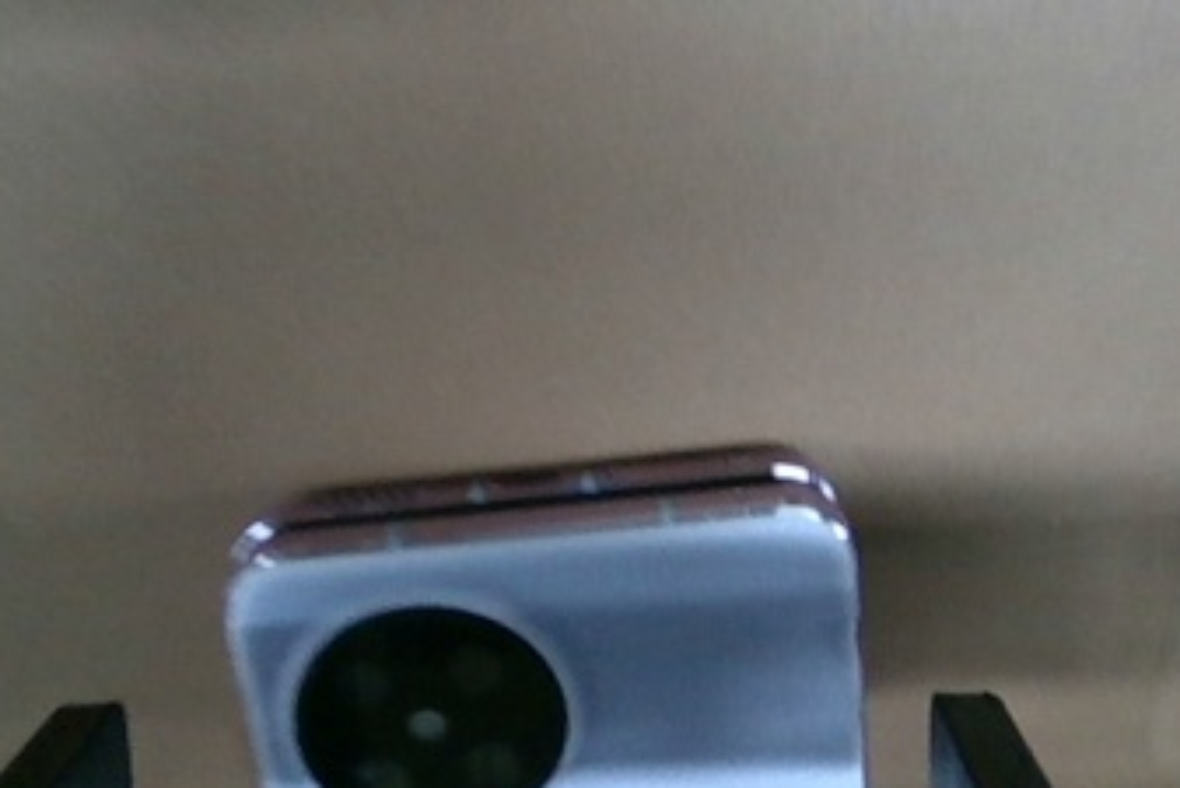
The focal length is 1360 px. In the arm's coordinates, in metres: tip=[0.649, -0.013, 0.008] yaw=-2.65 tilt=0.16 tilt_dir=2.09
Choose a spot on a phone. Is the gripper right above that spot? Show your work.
Phone: at (554, 698)
Going straight down, the gripper lands at: (534, 698)
Error right in the picture ~ 0.003 m
Error up in the picture ~ -0.001 m
Picture right, in the arm's axes = (cos(yaw), sin(yaw)) = (cos(-2.65), sin(-2.65)) = (-0.882, -0.472)
Picture up, in the arm's axes = (-sin(yaw), cos(yaw)) = (0.472, -0.882)
Move = error right * picture right + error up * picture up = 0.003 * (-0.882, -0.472) + (-0.001) * (0.472, -0.882) = (-0.003, -0.001) m
Target = tip + move = (0.649, -0.013) + (-0.003, -0.001) = (0.646, -0.014) m
Length of the move = sqrt((-0.003)**2 + (-0.001)**2) = 0.003 m
Lined up (within 0.02 m)? 0.003 < 0.02, so yes
